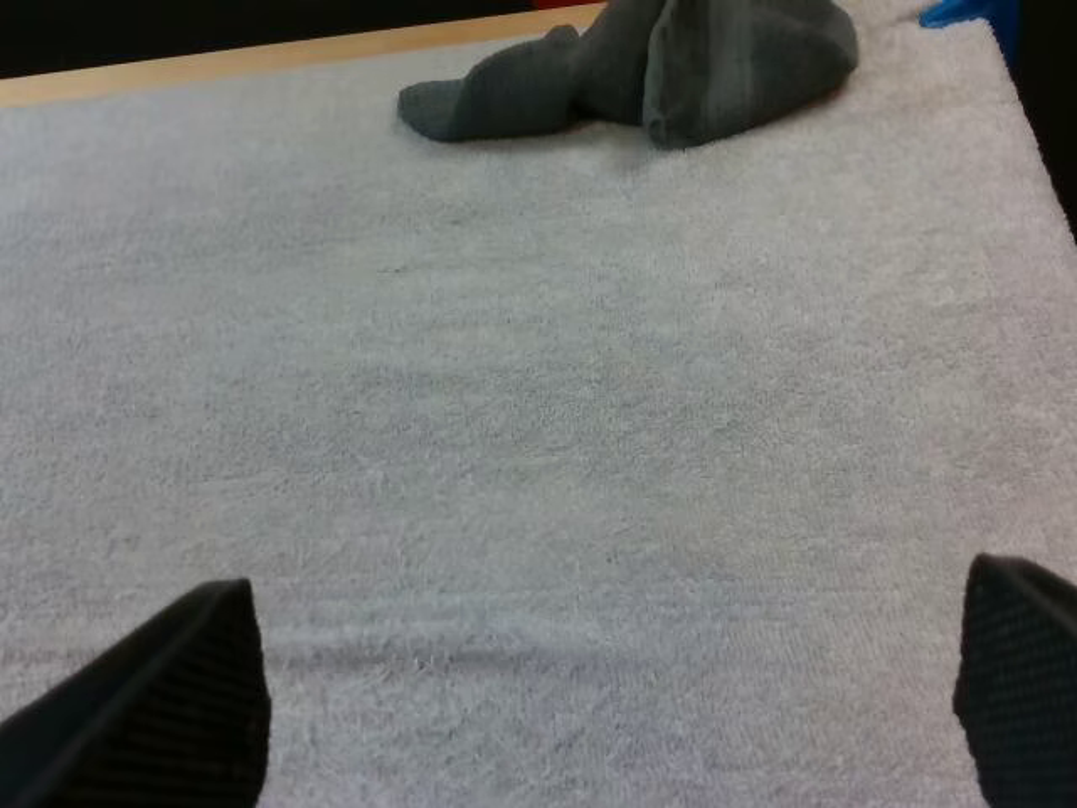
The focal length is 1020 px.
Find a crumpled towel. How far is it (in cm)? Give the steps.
Location: (657, 69)
Opposite edges: (466, 74), (848, 74)
Span in the image = 848 - 466 = 382 px
Actual span: about 20.7 cm
Depth = focal length * actual span / span in the image = 1020 * 20.7 / 382 = 55.3 cm
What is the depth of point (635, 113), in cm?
56.9
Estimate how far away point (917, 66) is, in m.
0.56
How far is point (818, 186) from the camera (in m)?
0.51
